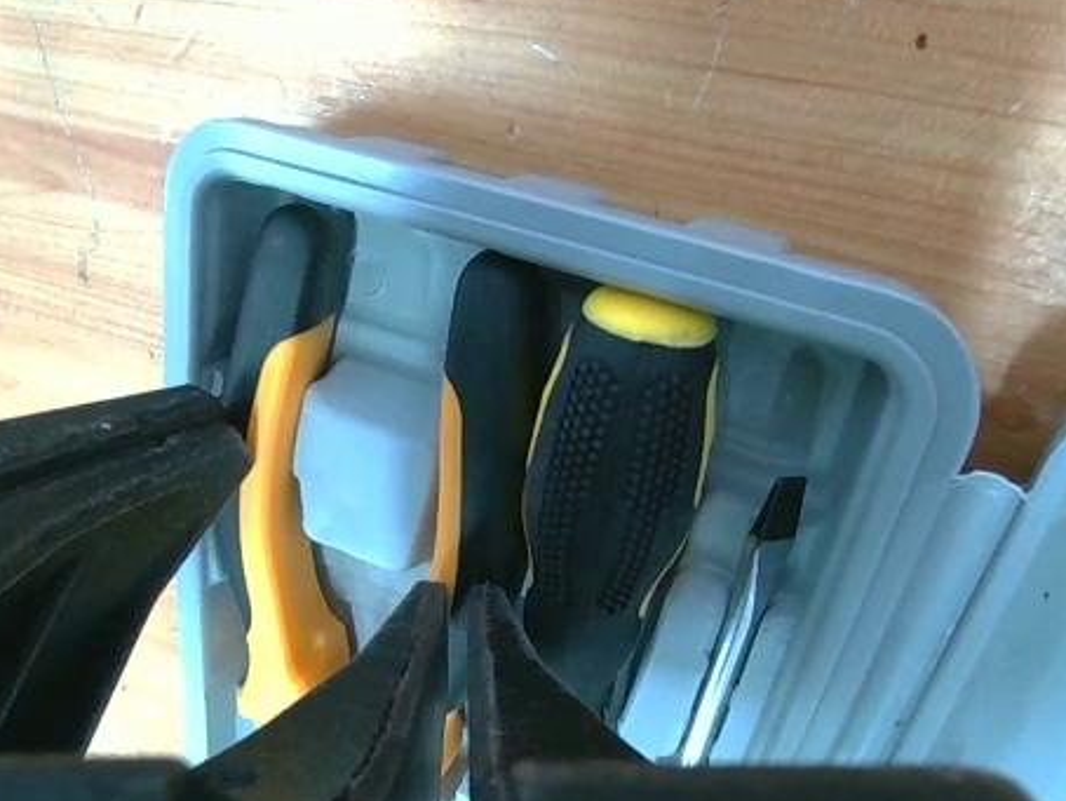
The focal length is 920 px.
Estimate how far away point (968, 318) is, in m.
0.122
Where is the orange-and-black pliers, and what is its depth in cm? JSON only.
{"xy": [282, 541], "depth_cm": 16.4}
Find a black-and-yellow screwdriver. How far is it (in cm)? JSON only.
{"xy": [623, 470], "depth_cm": 12.1}
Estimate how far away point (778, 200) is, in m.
0.126
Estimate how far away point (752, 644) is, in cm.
13.8
